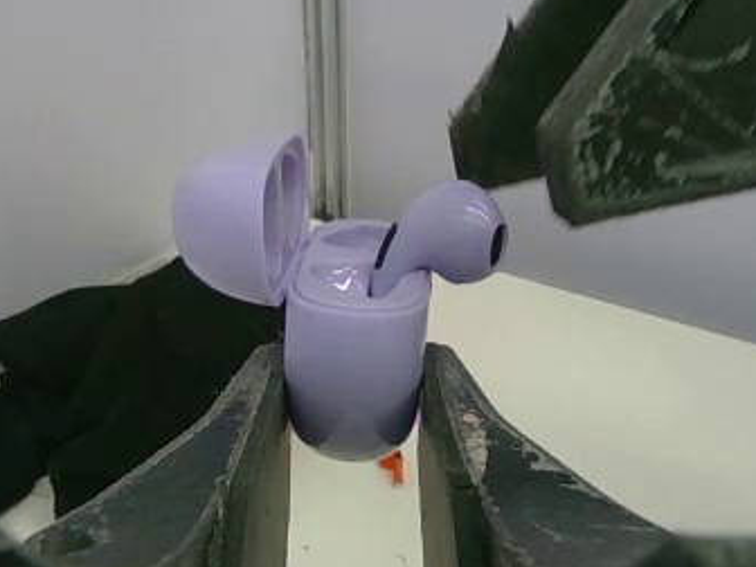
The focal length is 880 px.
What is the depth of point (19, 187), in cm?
70.0
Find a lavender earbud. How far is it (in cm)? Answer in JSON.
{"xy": [448, 235], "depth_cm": 11.9}
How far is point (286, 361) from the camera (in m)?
0.13
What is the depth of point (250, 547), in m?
0.09
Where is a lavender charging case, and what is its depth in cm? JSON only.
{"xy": [248, 241], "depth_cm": 11.8}
